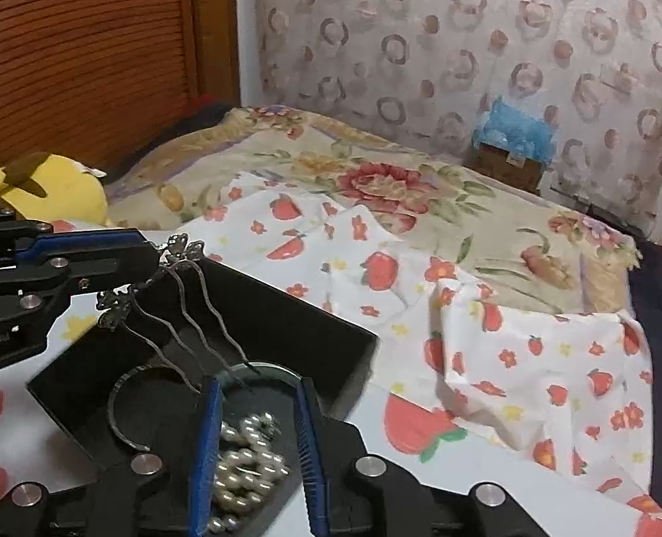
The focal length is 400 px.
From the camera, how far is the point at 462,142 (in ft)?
5.97

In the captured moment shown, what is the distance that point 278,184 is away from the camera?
961mm

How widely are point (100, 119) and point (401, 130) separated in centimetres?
146.9

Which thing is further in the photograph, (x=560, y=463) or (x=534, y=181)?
(x=534, y=181)

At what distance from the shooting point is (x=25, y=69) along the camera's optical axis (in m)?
0.60

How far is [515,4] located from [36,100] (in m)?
1.82

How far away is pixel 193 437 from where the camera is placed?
0.09m

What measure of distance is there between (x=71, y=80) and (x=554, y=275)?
1.24 meters

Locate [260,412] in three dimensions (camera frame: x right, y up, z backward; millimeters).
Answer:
(-39, -82, -212)

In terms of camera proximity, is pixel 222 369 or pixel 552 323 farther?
pixel 552 323

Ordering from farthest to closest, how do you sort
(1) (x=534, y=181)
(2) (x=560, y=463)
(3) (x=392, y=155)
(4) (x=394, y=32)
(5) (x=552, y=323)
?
(4) (x=394, y=32) > (1) (x=534, y=181) > (3) (x=392, y=155) > (5) (x=552, y=323) > (2) (x=560, y=463)

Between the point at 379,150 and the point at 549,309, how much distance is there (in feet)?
2.37

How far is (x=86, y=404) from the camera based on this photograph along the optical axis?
0.18m

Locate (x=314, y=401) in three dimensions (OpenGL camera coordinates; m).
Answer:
(-0.004, -0.037, -0.106)

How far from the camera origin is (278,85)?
2.06m

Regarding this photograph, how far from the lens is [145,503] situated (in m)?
0.06

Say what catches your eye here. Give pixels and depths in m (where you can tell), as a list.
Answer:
- comb (183, 307): 0.238 m
- strawberry-print cloth (484, 374): 0.551 m
- pearl string (248, 463)
- silver bangle (120, 412)
- black box (299, 329): 0.210 m

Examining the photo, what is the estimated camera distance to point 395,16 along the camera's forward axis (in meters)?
1.58
